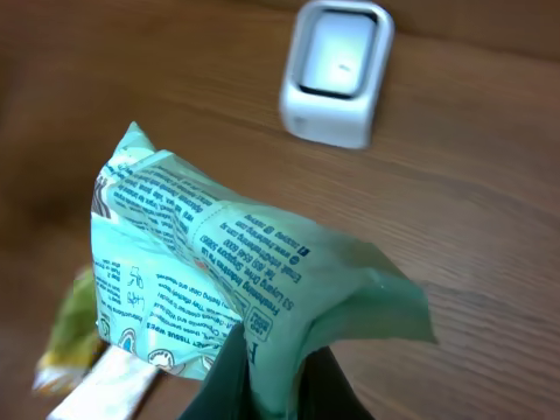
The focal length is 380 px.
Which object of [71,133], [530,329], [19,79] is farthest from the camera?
[19,79]

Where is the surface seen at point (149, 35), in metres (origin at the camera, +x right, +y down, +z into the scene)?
(-0.187, -0.251, 0.538)

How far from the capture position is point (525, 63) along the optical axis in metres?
0.395

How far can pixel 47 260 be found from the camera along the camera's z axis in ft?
1.542

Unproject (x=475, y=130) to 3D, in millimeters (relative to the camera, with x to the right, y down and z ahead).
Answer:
(201, -82, 389)

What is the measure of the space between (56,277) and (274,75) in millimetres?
366

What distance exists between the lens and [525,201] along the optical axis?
0.359 metres

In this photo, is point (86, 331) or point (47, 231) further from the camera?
point (47, 231)

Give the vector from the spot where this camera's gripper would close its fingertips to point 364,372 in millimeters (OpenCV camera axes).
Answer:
(80, 117, 257)

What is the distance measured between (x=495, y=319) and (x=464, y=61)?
0.888 ft

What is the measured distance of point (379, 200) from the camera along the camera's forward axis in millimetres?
394

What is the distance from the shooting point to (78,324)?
0.378 meters

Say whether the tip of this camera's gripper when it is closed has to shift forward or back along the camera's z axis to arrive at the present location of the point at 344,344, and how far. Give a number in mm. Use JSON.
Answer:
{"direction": "forward", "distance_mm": 268}

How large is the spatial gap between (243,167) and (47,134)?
0.307 metres

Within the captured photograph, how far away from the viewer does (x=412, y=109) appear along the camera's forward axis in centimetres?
41.2

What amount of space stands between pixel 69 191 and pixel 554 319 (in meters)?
0.553

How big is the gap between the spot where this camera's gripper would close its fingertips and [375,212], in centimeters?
31.3

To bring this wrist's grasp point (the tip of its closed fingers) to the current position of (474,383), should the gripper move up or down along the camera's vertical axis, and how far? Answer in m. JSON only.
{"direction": "down", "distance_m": 0.116}

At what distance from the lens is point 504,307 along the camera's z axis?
1.114 feet

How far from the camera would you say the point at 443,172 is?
1.264ft

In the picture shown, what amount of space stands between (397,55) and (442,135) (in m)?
0.113

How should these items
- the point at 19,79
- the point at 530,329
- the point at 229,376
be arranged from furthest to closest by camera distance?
the point at 19,79, the point at 530,329, the point at 229,376

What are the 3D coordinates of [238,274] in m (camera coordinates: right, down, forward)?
(-0.009, 0.014, 0.082)

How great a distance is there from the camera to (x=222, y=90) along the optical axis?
480 mm

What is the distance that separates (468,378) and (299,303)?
0.330 m

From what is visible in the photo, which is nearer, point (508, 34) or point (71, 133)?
point (508, 34)

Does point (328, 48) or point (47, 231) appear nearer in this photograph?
point (328, 48)
